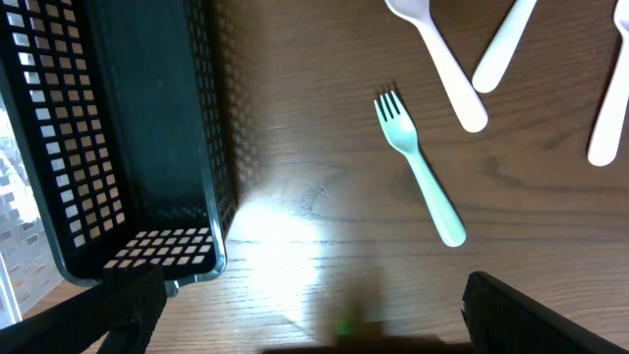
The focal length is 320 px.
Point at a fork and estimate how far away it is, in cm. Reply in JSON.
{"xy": [398, 127], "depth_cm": 27.6}
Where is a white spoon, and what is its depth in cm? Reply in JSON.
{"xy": [464, 104], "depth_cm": 26.7}
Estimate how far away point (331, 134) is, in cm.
28.5
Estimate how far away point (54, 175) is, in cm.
22.8
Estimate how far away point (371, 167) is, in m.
0.29
